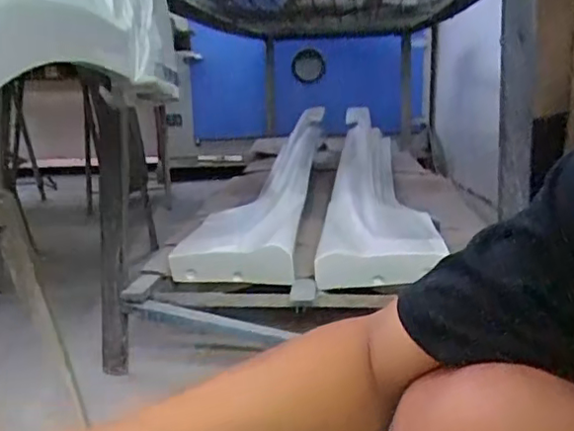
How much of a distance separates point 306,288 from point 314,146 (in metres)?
0.955

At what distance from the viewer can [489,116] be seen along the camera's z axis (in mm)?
2706

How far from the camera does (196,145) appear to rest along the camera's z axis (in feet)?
9.356

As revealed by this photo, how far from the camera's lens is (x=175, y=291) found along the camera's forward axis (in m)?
1.192

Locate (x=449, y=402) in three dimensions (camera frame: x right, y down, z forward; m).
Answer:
(0.086, 0.099, 0.323)

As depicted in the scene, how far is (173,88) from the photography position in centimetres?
90.4

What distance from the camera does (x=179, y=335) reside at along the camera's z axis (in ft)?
4.174

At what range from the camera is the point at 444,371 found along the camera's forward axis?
1.175ft

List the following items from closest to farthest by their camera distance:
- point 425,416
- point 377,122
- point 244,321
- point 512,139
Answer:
point 425,416 < point 512,139 < point 244,321 < point 377,122

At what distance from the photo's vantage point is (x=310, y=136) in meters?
2.037

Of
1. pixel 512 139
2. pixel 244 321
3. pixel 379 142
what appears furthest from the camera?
pixel 379 142

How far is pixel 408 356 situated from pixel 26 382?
1.226 metres

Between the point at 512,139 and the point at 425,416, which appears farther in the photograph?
the point at 512,139

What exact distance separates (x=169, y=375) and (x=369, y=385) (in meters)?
0.874

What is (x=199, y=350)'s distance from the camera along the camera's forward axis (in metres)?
1.300

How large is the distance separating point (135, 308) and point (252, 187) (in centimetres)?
102.1

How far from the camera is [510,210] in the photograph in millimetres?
1075

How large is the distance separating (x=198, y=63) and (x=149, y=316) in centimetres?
136.3

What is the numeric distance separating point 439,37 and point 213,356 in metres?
1.981

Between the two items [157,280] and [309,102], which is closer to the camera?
[157,280]

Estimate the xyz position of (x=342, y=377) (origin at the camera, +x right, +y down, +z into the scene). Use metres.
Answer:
(0.036, 0.105, 0.392)

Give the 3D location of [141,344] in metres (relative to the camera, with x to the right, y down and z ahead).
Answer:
(-0.301, 0.267, 1.230)

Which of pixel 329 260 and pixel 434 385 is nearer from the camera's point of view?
pixel 434 385
